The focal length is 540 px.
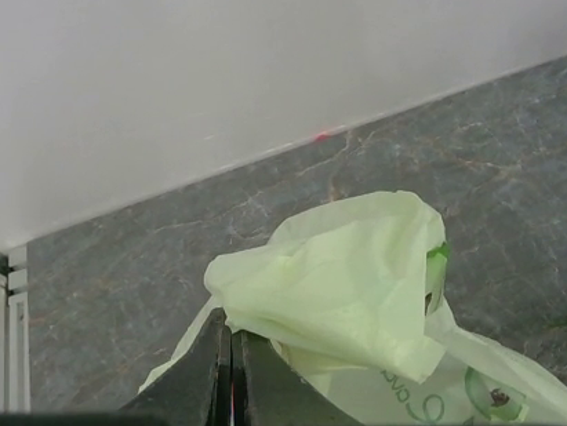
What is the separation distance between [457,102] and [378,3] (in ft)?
0.49

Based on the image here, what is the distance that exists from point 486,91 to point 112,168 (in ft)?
1.23

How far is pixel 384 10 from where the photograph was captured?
455 mm

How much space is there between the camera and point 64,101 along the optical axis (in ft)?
1.48

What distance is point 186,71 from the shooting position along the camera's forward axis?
0.46 metres

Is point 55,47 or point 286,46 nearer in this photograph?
point 55,47

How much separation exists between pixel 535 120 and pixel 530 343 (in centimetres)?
21.1

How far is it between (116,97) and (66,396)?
0.933 feet

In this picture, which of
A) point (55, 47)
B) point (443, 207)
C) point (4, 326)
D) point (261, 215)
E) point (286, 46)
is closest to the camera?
point (55, 47)

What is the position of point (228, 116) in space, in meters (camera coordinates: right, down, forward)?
(-0.053, -0.090, 0.514)

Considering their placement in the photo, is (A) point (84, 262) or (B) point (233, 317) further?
(A) point (84, 262)

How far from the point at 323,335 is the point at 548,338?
1.232 ft

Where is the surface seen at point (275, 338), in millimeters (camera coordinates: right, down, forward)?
(-2, 28, 120)

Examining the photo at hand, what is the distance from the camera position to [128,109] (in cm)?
47.6

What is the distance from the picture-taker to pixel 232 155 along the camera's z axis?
0.56 m

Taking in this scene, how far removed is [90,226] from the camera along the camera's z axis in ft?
1.90

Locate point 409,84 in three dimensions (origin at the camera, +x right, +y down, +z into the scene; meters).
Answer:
(0.119, -0.122, 0.536)

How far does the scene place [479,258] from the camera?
47.1cm

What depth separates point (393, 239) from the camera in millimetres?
129

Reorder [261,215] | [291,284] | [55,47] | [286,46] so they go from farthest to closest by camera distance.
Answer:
[261,215]
[286,46]
[55,47]
[291,284]

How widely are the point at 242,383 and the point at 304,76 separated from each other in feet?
1.42

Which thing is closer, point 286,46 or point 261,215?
point 286,46

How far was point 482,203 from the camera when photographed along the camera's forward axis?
49.4cm
